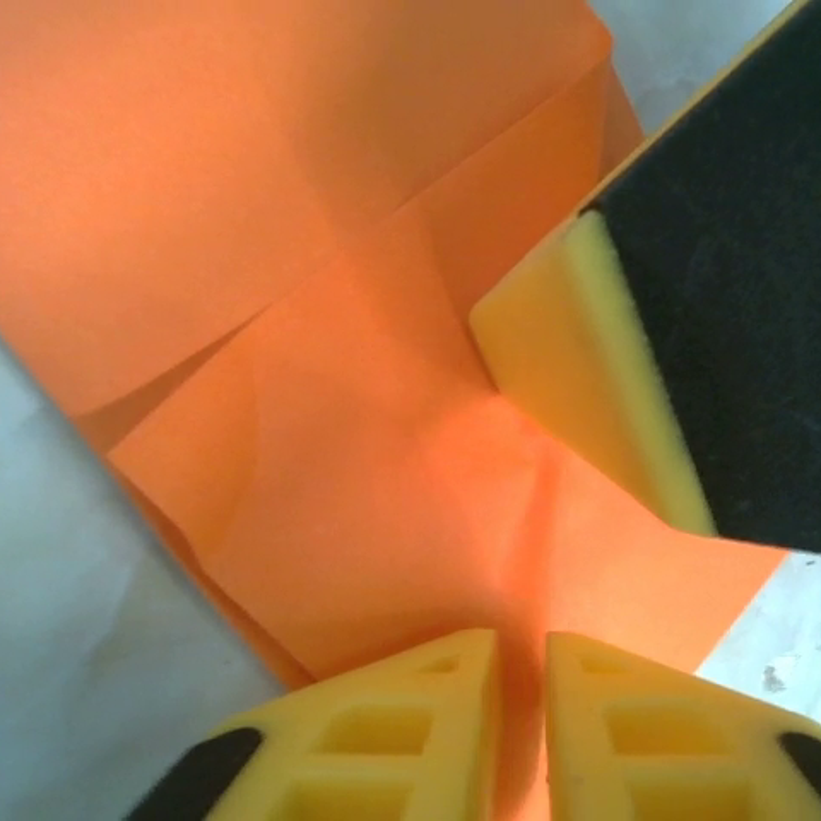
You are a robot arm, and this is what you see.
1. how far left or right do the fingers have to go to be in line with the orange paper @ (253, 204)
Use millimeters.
32 mm left, approximately.
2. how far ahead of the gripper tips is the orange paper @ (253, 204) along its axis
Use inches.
Estimated 0.6 in.
